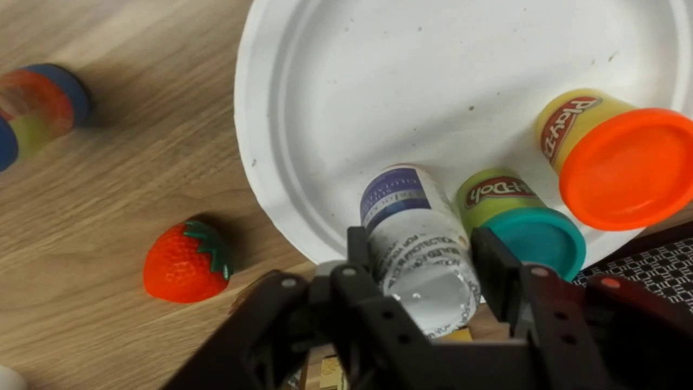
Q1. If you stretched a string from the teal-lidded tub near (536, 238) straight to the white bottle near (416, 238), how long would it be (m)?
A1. 0.060 m

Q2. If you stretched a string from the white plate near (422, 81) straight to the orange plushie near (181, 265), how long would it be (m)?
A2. 0.153 m

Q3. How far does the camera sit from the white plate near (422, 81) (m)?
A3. 0.189 m

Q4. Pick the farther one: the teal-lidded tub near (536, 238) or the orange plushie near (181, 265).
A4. The orange plushie

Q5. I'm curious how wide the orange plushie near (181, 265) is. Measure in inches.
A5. 1.9 in

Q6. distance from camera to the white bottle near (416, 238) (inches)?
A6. 5.9 in

